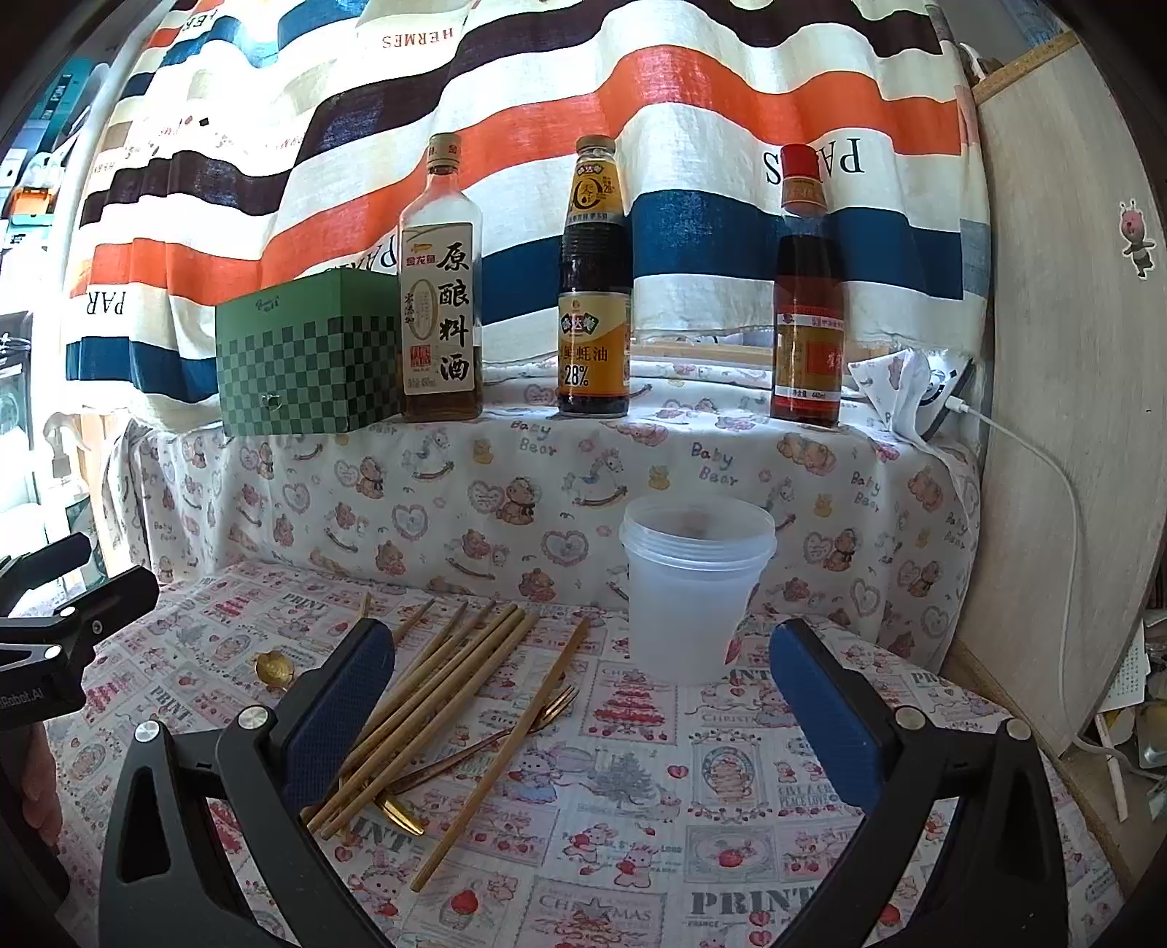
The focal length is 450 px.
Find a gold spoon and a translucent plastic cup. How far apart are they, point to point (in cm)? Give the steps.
Gold spoon: pixel (272, 668), depth ≈ 22.0 cm
Translucent plastic cup: pixel (694, 595), depth ≈ 23.5 cm
Offset in the image plane ≈ 26.6 cm
Depth offset = 23.5 - 22.0 = 1.5 cm
Straight-line distance = √(offset in the image plane² + depth offset²) = √(26.6² + 1.5²) = 26.6 cm
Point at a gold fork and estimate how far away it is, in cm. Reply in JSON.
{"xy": [547, 713], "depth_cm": 23.4}
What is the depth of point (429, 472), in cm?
33.7
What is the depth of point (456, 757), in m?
0.196
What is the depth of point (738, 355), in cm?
43.6
